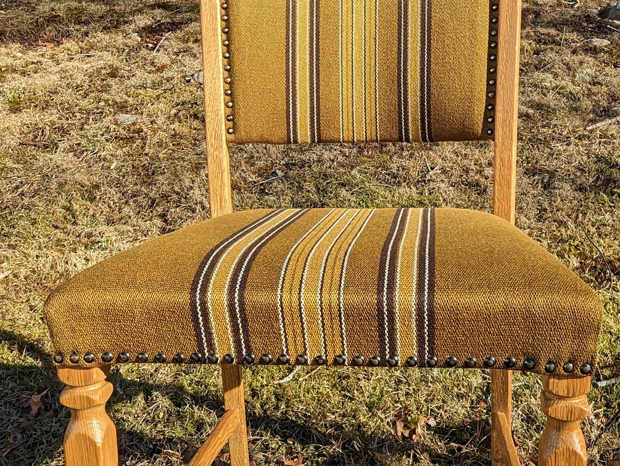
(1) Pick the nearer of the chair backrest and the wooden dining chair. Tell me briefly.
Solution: The wooden dining chair, it seems.
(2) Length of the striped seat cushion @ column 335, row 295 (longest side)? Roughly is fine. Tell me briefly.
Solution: close to 19 inches
